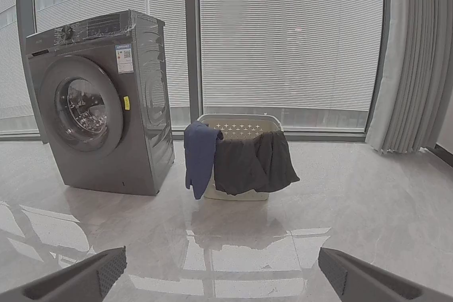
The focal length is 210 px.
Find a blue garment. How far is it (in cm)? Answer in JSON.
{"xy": [201, 139], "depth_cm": 79.7}
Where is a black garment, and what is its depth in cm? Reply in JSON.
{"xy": [257, 164], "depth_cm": 81.1}
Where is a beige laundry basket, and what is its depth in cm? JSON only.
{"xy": [236, 126], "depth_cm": 105.6}
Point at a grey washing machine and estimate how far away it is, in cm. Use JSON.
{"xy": [98, 73], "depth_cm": 70.6}
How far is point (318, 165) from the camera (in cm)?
124.9
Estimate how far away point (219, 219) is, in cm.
86.4
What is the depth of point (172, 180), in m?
1.14
